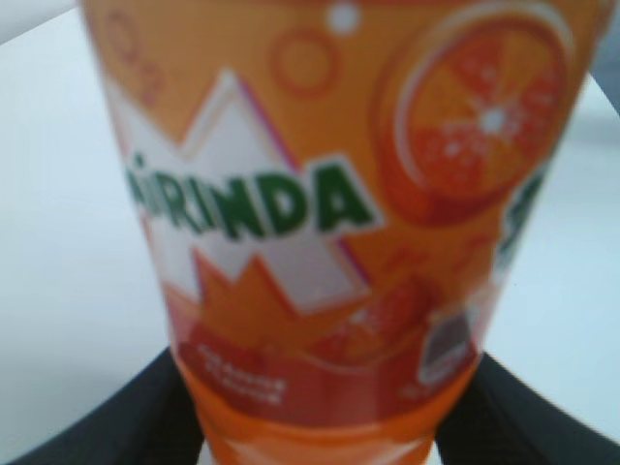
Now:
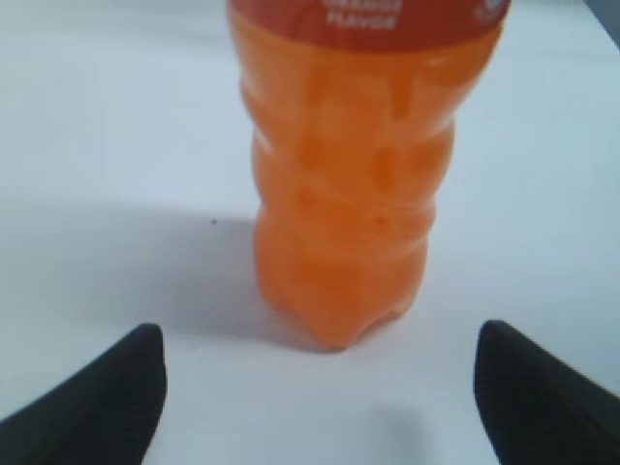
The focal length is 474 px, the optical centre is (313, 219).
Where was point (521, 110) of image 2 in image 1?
[531, 303]
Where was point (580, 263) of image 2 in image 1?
out of view
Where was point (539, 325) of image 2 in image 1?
out of view
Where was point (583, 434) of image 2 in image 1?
on the gripper
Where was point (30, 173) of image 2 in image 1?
out of view
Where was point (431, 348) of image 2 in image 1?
out of view
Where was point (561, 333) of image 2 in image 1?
out of view
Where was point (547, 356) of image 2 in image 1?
on the gripper
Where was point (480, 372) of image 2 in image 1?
on the gripper
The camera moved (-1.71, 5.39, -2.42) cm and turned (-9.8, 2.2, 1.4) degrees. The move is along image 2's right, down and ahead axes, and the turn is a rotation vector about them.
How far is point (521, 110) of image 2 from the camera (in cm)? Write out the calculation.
Match in image 1: (531, 303)
Lens distortion: small
With the camera's turn undone = (531, 303) rotated by (9.8, -2.2, -1.4) degrees = (507, 215)
Shift in y = 215 - 110 = 105 px
Pixels from centre = 215 - 219 = -4 px
Depth = (focal length * move down - pixels from centre * move ahead) / shift = (474 * 5.39 - (-4) * (-2.42)) / 105 = (2554.86 - 9.68) / 105 = 2545.18 / 105 = 24.2 cm
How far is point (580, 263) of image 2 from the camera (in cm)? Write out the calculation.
Match in image 1: out of view, so can't triangulate
Depth ≈ 19.2 cm
